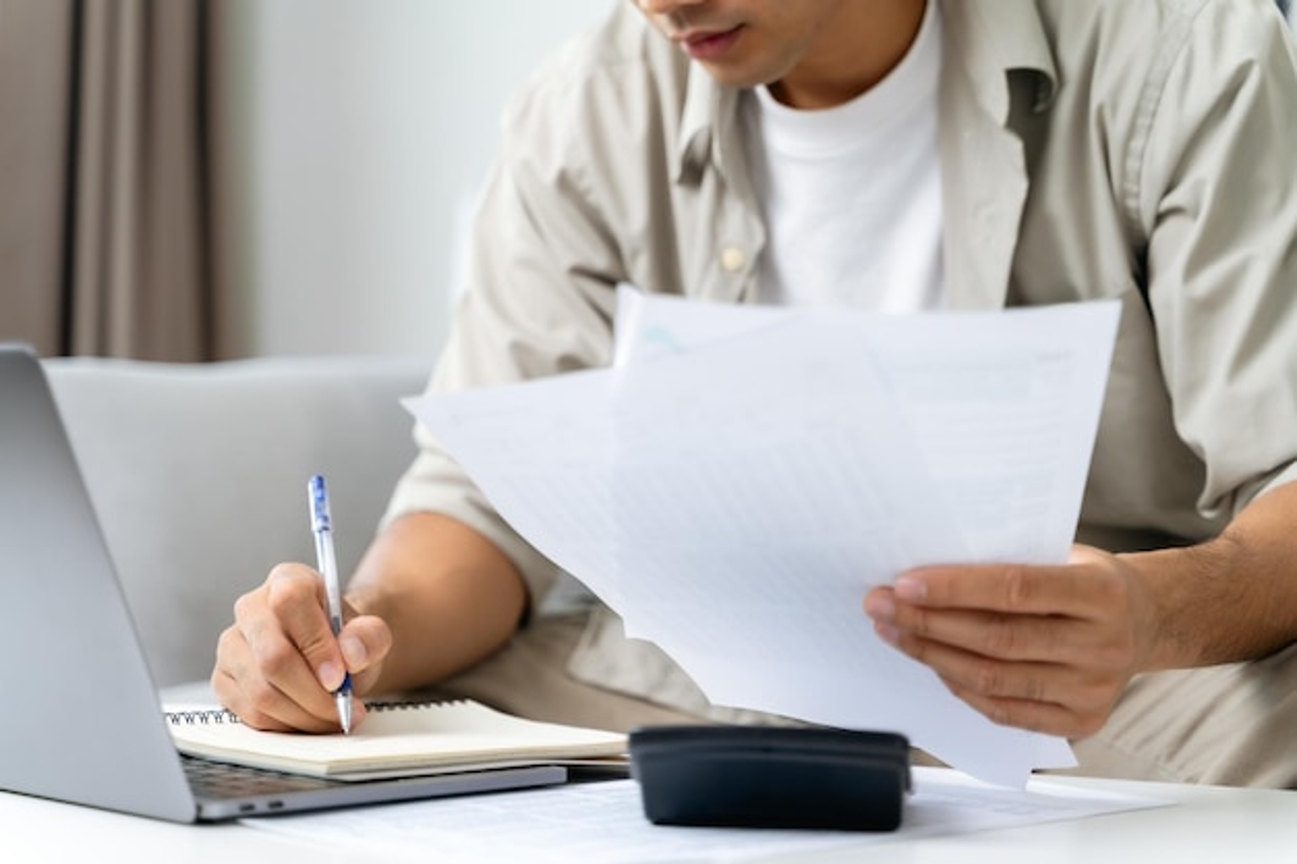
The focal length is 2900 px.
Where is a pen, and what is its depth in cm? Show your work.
Pixel: (330, 583)
Edge pixels: (315, 475), (349, 732)
Size in the image = √((349 - 315)² + (732 - 475)²) = 259 px
True size ≈ 13.5 cm
Distance = focal length · true size / size in the image = 2900 · 13.5 / 259 = 151.2 cm
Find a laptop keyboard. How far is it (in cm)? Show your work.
Pixel: (243, 780)
Edge pixels: (185, 773), (334, 784)
Size in the image = √((334 - 185)² + (784 - 773)²) = 149 px
True size ≈ 7.2 cm
Distance = focal length · true size / size in the image = 2900 · 7.2 / 149 = 140.1 cm
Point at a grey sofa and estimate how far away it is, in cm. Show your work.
Pixel: (226, 477)
Edge pixels: (106, 539), (425, 378)
Size in the image = √((425 - 106)² + (539 - 378)²) = 357 px
True size ≈ 27.3 cm
Distance = focal length · true size / size in the image = 2900 · 27.3 / 357 = 221.8 cm
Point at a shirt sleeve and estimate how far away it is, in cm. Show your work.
Pixel: (521, 301)
Edge pixels: (475, 529), (570, 61)
Size in the image = √((570 - 475)² + (529 - 61)²) = 478 px
True size ≈ 33.8 cm
Distance = focal length · true size / size in the image = 2900 · 33.8 / 478 = 205.1 cm
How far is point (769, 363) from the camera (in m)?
1.230
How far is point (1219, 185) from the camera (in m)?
1.755
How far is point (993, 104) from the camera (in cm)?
185.7
